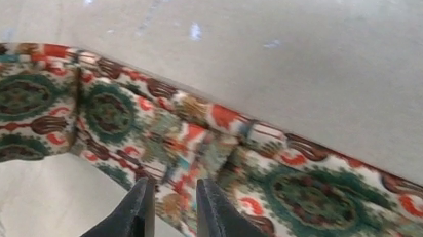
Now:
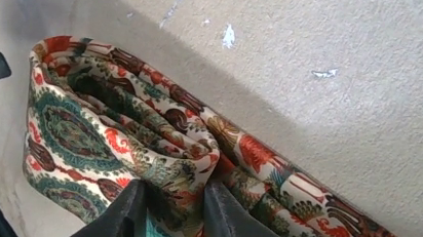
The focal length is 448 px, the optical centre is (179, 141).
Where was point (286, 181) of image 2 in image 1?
[252, 130]
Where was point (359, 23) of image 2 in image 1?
[290, 2]
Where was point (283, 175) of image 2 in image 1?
[249, 127]
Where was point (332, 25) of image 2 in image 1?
[271, 8]
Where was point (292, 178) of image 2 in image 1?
[256, 127]
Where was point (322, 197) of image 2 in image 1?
[282, 135]
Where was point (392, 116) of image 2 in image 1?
[322, 64]
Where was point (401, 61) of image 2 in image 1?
[322, 23]
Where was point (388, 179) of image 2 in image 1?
[326, 111]
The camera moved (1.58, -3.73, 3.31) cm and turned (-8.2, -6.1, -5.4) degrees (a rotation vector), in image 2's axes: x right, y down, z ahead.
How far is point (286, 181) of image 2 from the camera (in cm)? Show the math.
Same point in image 1: (252, 130)
Lens distortion: small
With the camera's turn undone = (252, 130) rotated by (8.2, 6.1, 5.4) degrees = (307, 74)
Parallax in y = 74 − 181 = -107 px
Pixels from centre = 74 − 141 = -67 px
Depth = (focal length × move down − pixels from centre × move ahead) / parallax = (448 × (-3.73) − (-67) × 3.31) / (-107) = (-1671.04 − (-221.77)) / (-107) = -1449.27 / (-107) = 13.5 cm
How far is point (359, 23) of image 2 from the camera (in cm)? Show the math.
Same point in image 1: (290, 2)
Lens distortion: small
With the camera's turn undone = (290, 2) rotated by (8.2, 6.1, 5.4) degrees = (367, -64)
Parallax in y = -64 − 23 = -87 px
Pixels from centre = -64 − 141 = -205 px
Depth = (focal length × move down − pixels from centre × move ahead) / parallax = (448 × (-3.73) − (-205) × 3.31) / (-87) = (-1671.04 − (-678.55)) / (-87) = -992.49 / (-87) = 11.4 cm
